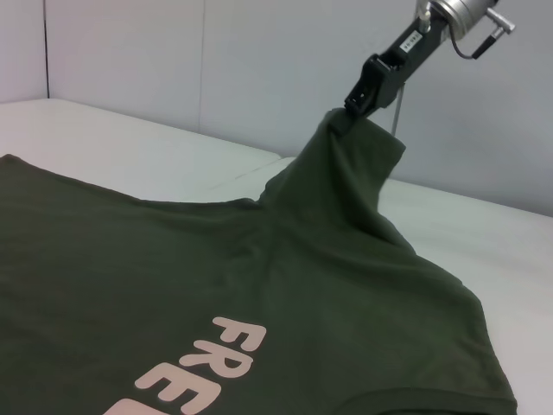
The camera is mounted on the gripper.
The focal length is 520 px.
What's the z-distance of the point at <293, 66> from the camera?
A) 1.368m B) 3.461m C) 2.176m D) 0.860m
D)
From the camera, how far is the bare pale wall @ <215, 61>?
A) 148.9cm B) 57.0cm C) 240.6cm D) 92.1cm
D)
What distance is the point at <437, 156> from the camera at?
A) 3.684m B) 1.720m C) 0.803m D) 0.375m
C)
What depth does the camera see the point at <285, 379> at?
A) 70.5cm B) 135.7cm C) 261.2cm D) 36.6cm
D)
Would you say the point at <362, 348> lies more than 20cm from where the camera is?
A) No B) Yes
B)
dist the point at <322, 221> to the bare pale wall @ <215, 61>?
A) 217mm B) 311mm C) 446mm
C)
